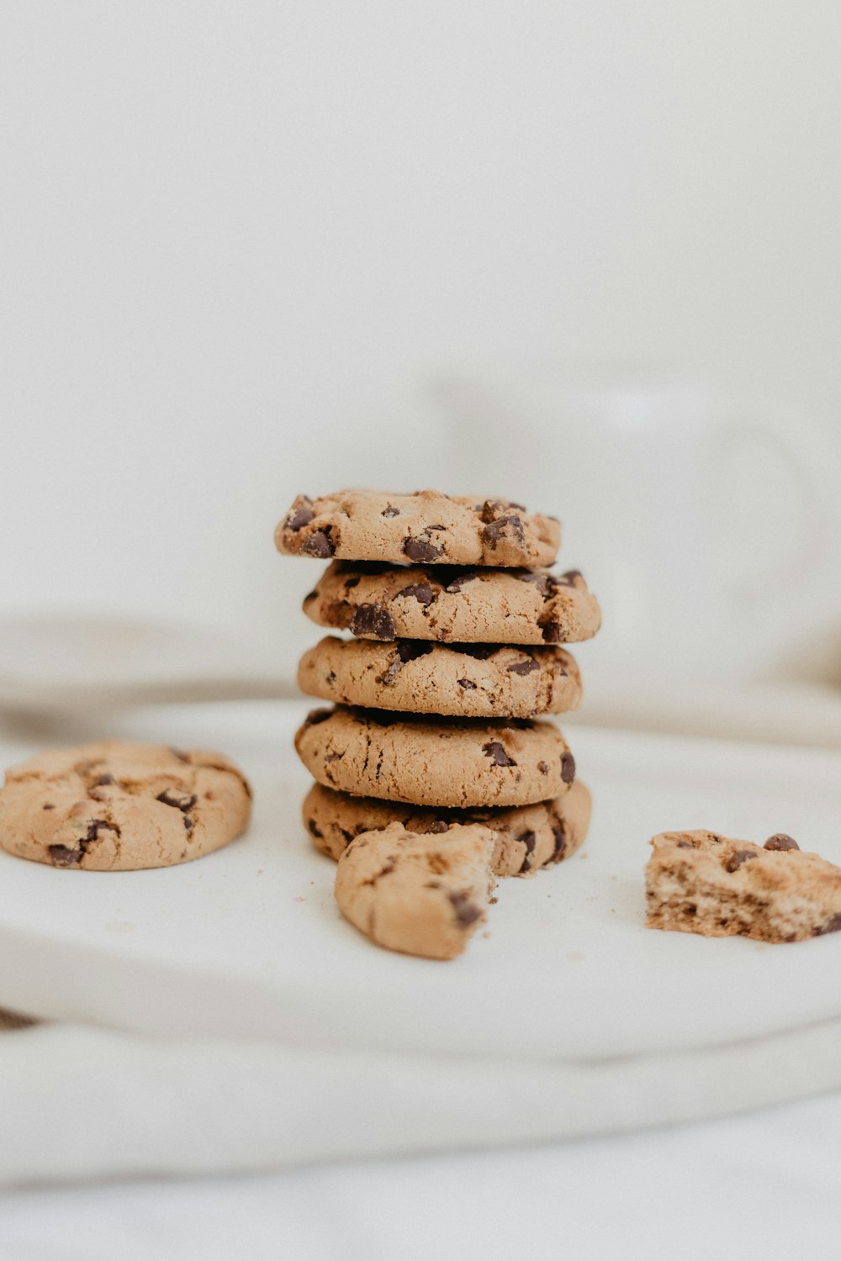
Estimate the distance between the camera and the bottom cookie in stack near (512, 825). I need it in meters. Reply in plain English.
I'd estimate 0.410 metres.
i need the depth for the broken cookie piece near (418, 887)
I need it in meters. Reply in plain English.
That's 0.360 metres.
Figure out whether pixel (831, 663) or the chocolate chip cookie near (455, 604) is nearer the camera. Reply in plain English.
Should be the chocolate chip cookie near (455, 604).
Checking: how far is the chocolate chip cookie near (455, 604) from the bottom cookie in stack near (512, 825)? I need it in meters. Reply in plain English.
Estimated: 0.051 metres.
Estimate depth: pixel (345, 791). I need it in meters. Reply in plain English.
0.412 metres.
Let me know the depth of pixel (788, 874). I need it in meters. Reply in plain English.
It's roughly 0.373 metres from the lens.
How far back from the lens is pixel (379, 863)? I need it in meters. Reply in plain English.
That's 0.373 metres.
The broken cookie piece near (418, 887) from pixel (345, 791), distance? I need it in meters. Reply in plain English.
Roughly 0.056 metres.
